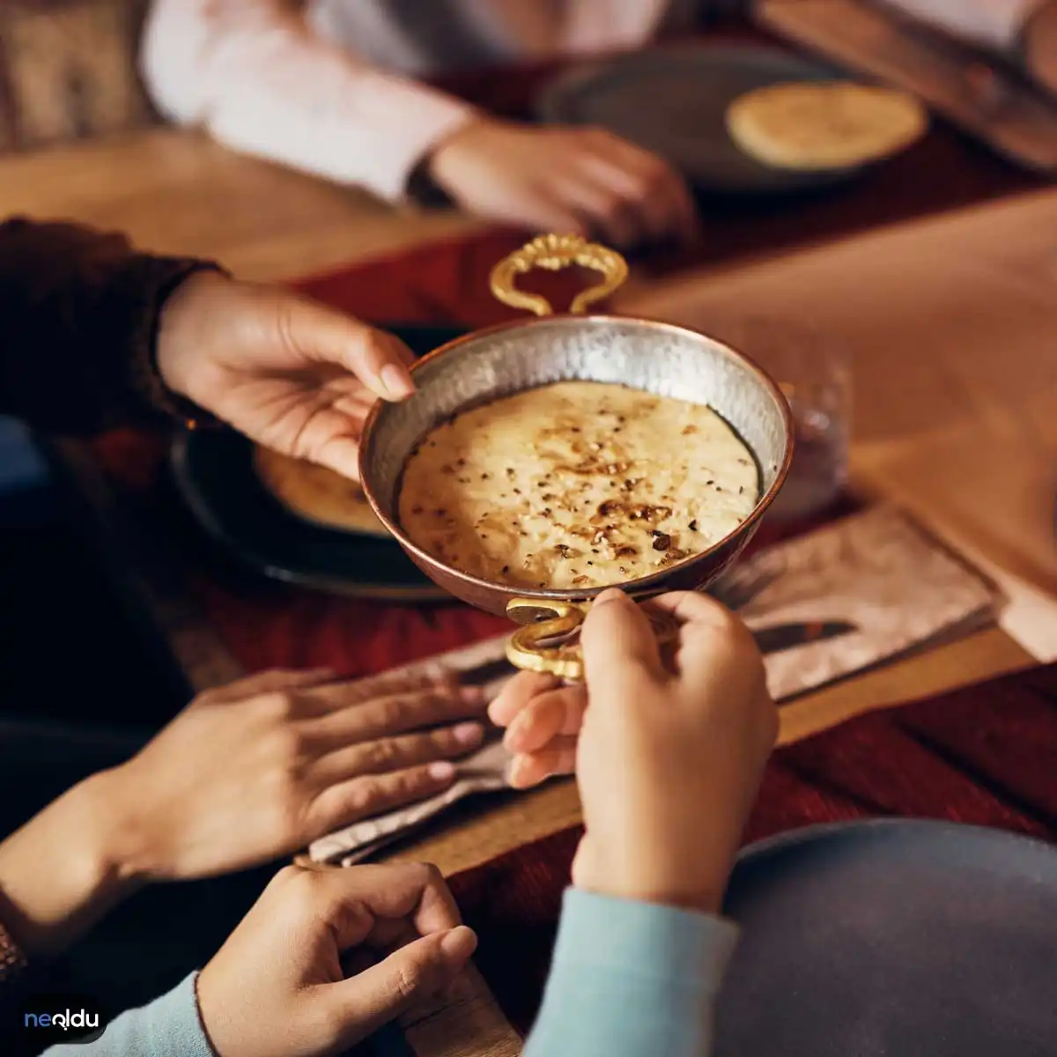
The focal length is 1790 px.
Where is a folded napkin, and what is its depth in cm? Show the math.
Location: (789, 624)
Opposite edges: (308, 851), (958, 560)
Size in pixels = √((958 − 308)² + (851 − 560)²) = 712 px
Actual size ≈ 32.1 cm
Distance from the camera = focal length × actual size / size in pixels = 1790 × 32.1 / 712 = 80.7 cm
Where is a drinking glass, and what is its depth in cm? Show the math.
Location: (809, 403)
Opposite edges: (777, 319), (830, 506)
Size in pixels = √((830 − 777)² + (506 − 319)²) = 194 px
Actual size ≈ 9.8 cm
Distance from the camera = focal length × actual size / size in pixels = 1790 × 9.8 / 194 = 90.4 cm
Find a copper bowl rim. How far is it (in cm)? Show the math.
Location: (625, 585)
Opposite edges: (369, 498), (791, 448)
Size in pixels = √((791 − 369)² + (498 − 448)²) = 425 px
Actual size ≈ 15.8 cm
Distance from the camera = focal length × actual size / size in pixels = 1790 × 15.8 / 425 = 66.5 cm
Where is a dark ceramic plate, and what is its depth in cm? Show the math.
Location: (687, 107)
Opposite edges: (548, 85), (858, 171)
Size in pixels = √((858 − 548)² + (171 − 85)²) = 322 px
Actual size ≈ 22.0 cm
Distance from the camera = focal length × actual size / size in pixels = 1790 × 22.0 / 322 = 122.3 cm
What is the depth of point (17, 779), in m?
0.851
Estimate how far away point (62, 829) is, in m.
0.759
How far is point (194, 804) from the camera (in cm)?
74.8
